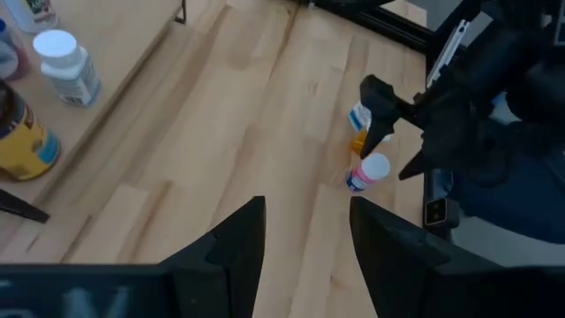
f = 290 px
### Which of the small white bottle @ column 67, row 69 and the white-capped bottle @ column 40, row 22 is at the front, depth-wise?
The small white bottle.

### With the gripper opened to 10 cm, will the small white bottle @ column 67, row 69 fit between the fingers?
Yes.

